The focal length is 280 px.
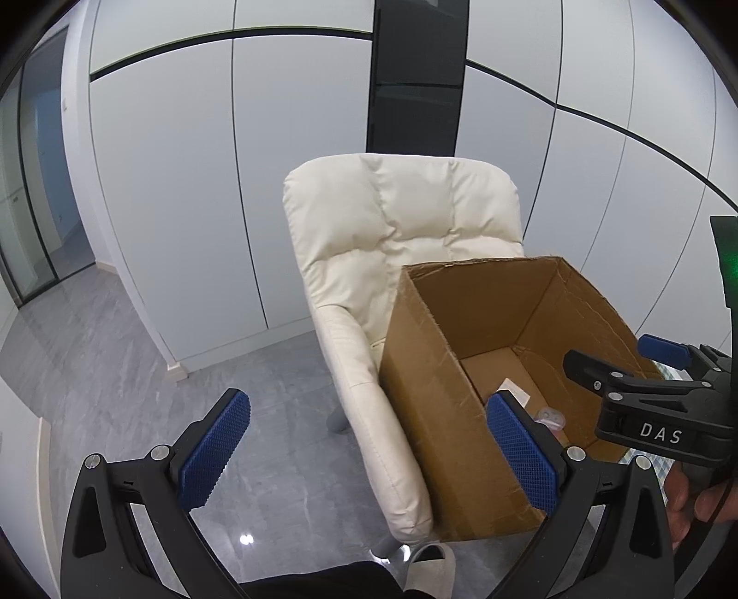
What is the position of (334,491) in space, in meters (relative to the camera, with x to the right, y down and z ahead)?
(-0.089, 0.489, 0.655)

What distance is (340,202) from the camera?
424mm

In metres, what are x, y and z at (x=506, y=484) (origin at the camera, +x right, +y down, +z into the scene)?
(0.096, 0.119, 0.151)

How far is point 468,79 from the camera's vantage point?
2.268ft

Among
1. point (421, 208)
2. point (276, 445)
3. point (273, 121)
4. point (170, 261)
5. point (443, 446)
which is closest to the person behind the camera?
point (443, 446)

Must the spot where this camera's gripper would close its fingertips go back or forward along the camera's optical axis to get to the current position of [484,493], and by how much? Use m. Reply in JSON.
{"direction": "forward", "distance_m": 0.044}

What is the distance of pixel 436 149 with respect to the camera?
846mm

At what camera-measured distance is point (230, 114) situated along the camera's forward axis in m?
0.497

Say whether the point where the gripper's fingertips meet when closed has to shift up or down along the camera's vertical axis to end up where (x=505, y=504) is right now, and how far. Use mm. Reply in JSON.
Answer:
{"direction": "down", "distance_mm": 104}

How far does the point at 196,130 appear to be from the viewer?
0.475 meters

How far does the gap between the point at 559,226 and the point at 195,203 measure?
5.420ft

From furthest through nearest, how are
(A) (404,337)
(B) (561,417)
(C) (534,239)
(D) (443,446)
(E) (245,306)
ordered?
(C) (534,239)
(E) (245,306)
(B) (561,417)
(A) (404,337)
(D) (443,446)

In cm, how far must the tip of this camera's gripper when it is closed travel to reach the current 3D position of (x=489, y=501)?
15.3

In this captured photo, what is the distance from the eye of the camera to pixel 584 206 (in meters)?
1.064

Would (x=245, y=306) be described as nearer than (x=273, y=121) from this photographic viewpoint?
No

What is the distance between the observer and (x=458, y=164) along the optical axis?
514mm

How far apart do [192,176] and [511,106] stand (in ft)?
3.972

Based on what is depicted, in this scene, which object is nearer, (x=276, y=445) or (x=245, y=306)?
(x=276, y=445)

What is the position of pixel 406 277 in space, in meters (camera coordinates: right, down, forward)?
(0.040, -0.034, 0.280)

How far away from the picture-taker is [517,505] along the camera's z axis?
0.138 m

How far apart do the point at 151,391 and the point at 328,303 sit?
90.2cm

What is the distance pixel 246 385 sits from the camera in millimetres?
887

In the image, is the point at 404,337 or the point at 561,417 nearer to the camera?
the point at 404,337

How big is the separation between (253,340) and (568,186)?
5.478 feet

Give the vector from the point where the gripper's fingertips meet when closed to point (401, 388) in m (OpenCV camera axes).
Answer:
(0.040, 0.055, 0.192)

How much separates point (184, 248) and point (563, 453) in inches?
32.90

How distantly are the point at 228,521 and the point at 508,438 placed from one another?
32.18 inches
